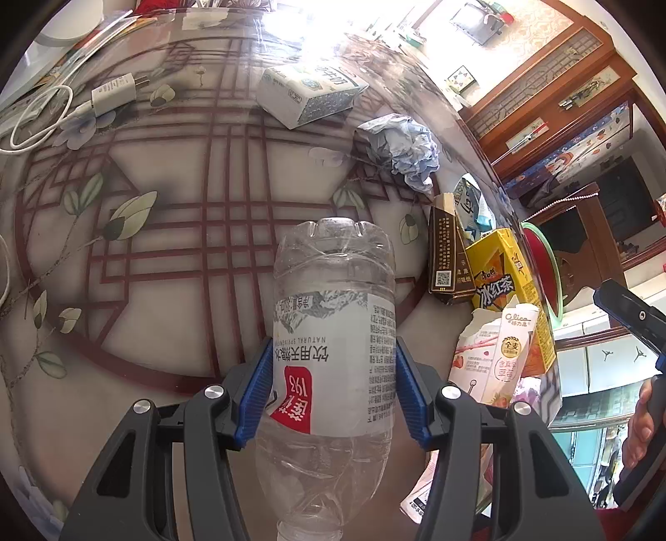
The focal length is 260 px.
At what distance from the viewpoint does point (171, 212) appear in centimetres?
12.9

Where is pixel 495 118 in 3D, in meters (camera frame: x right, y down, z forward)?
(1.563, -1.559, 1.728)

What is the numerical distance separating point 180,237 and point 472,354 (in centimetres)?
21.5

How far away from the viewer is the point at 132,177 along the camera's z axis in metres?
0.121

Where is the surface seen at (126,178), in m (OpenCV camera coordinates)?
(-0.138, -0.068, 0.119)

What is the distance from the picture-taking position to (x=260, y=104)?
0.597ft

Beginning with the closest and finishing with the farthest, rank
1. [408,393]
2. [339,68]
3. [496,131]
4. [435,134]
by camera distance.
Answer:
1. [408,393]
2. [339,68]
3. [435,134]
4. [496,131]

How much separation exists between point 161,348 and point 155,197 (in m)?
0.092

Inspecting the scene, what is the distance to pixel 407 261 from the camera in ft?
0.645

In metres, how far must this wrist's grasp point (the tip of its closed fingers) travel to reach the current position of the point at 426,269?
0.116

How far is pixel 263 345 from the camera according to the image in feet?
0.343

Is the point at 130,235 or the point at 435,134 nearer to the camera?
the point at 130,235

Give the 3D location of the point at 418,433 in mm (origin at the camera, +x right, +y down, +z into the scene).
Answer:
(27, 49, 68)

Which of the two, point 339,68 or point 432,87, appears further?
point 432,87

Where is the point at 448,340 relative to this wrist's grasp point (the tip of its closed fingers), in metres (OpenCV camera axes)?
(0.094, 0.014, 0.060)

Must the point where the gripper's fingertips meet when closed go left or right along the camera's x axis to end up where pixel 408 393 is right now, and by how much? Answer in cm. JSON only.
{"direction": "right", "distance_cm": 2.8}

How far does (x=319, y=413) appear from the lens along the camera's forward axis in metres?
0.078

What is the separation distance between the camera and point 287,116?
0.179 m

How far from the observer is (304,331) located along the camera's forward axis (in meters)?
0.089

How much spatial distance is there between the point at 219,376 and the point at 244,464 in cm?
5.1

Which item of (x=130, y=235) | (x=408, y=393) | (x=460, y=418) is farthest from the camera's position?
(x=130, y=235)

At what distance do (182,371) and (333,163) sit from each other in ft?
0.608

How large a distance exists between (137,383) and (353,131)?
0.883 ft

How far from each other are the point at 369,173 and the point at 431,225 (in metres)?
0.071

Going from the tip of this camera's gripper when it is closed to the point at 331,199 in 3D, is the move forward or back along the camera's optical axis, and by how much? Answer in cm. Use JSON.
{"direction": "forward", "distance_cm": 5.3}

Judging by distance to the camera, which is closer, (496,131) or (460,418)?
(460,418)

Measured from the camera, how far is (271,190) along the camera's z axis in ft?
0.537
